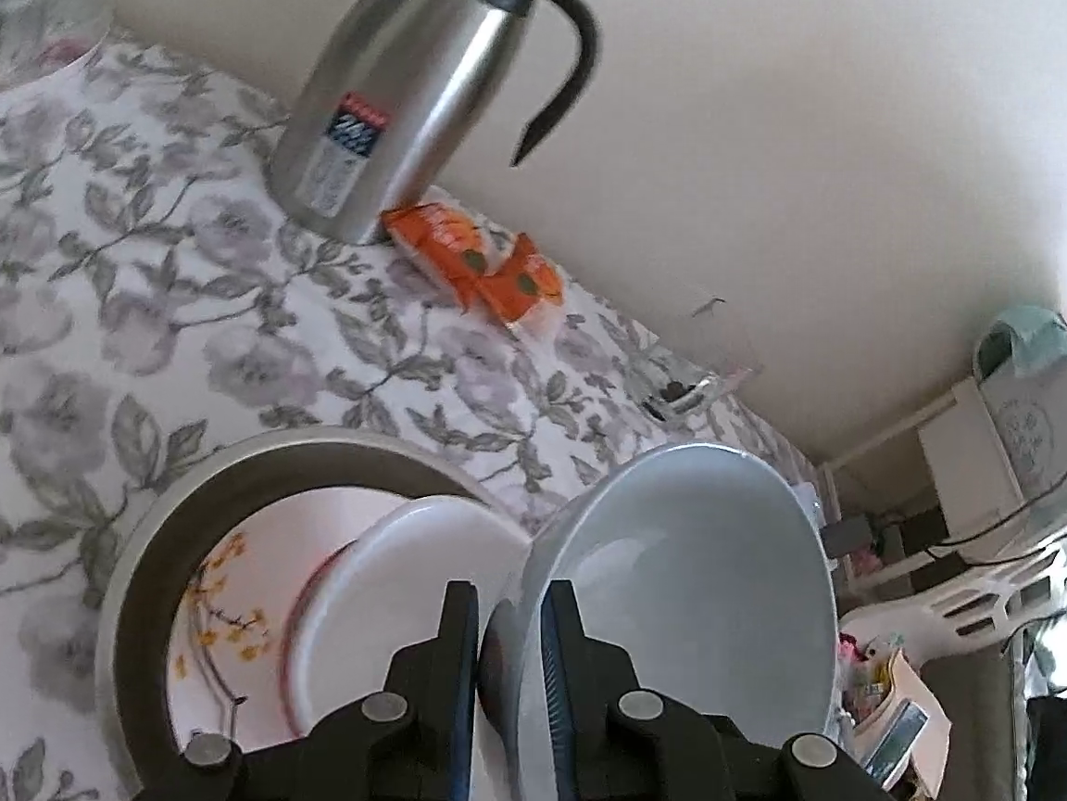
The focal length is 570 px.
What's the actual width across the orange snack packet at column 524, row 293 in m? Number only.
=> 0.067
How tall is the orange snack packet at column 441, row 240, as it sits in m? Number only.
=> 0.045
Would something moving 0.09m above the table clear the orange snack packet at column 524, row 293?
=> Yes.
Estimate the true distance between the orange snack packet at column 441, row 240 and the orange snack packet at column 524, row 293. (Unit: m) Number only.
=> 0.078
